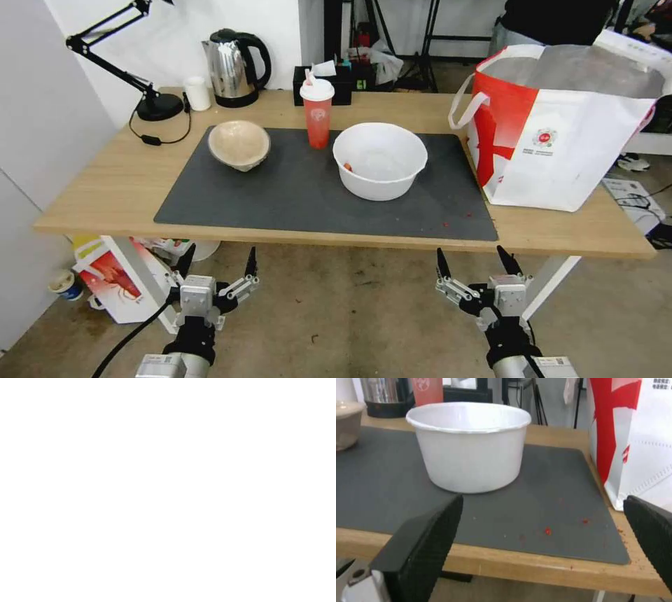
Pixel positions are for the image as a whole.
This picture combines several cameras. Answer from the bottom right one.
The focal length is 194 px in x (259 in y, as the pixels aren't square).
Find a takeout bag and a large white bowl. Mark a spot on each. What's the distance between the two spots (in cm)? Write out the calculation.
Takeout bag: at (653, 429), depth ~ 29.1 cm
Large white bowl: at (469, 443), depth ~ 29.4 cm
Offset across the image ~ 28.1 cm
Depth offset = 29.4 - 29.1 = 0.3 cm
Straight-line distance = sqrt(offset across the image**2 + depth offset**2) = sqrt(28.1**2 + 0.3**2) = 28.1 cm
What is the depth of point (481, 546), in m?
0.25
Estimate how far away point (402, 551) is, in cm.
7.2
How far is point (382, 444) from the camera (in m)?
0.50
